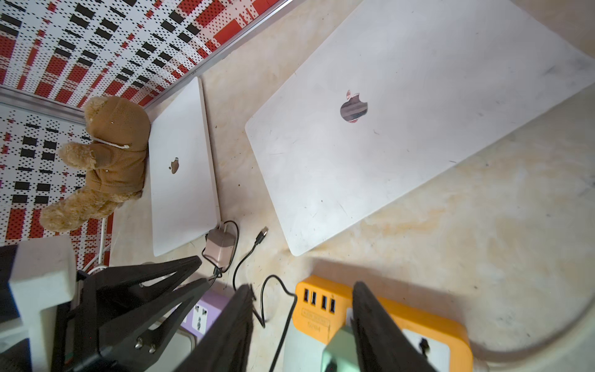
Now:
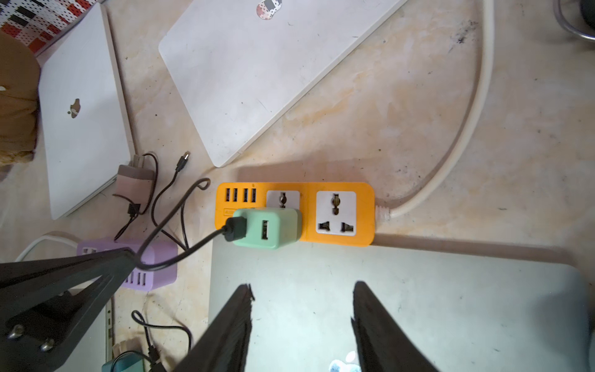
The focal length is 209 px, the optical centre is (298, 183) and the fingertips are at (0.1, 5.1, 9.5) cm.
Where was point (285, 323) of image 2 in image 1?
out of view
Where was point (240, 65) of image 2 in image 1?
[322, 163]
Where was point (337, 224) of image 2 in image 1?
out of view
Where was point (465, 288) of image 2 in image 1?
out of view
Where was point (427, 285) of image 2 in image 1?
out of view
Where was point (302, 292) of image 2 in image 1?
out of view
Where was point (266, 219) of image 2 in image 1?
out of view
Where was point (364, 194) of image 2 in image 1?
[460, 353]
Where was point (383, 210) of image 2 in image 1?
[481, 368]
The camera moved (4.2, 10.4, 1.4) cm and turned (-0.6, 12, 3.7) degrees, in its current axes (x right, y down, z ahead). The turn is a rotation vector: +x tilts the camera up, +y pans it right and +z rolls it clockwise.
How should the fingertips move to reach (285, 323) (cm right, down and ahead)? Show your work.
Match in image 1: out of view, so can't triangulate
Depth ~ 19.8 cm
Right of the camera ~ -1.3 cm
Down from the camera ~ 12.4 cm
From the fingertips = (right, down, depth) - fingertips = (-1.3, 12.4, 19.8) - (0.1, 5.1, 9.5) = (-1.4, 7.3, 10.3) cm
Would closing now pinch that exact spot? no
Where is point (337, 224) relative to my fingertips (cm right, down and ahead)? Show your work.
Match in image 1: out of view, so can't triangulate
Depth ~ 17.5 cm
Right of the camera ~ 3.2 cm
Down from the camera ~ 3.2 cm
From the fingertips = (right, down, depth) - fingertips = (3.2, 3.2, 17.5) - (0.1, 5.1, 9.5) = (3.1, -1.9, 8.0) cm
Would closing now pinch that exact spot? no
